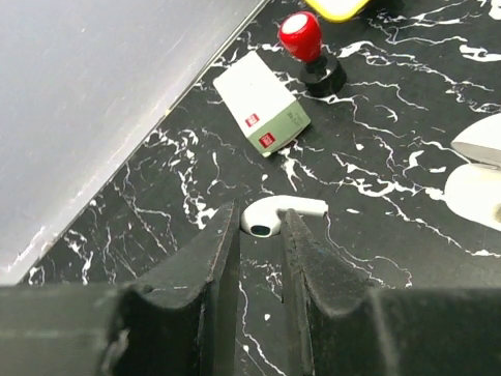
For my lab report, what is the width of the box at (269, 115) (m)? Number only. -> 0.055
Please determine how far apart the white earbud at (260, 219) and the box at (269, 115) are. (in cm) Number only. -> 22.7
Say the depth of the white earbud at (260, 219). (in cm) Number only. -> 13.9
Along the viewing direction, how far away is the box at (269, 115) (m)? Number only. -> 0.357
